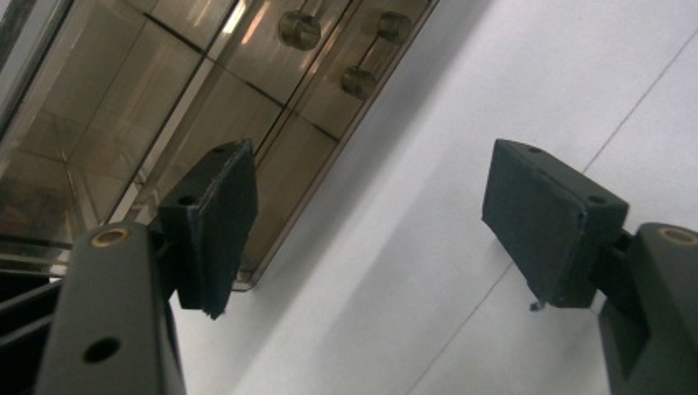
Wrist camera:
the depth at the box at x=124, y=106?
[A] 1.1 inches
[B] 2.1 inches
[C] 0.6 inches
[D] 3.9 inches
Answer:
D
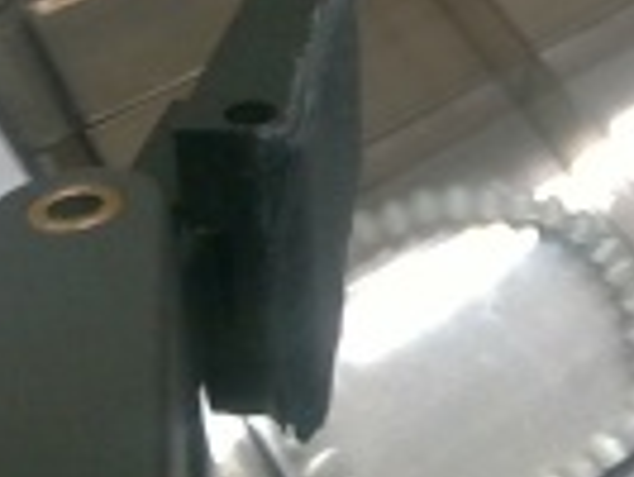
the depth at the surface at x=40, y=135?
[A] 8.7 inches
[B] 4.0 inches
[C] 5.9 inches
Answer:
C
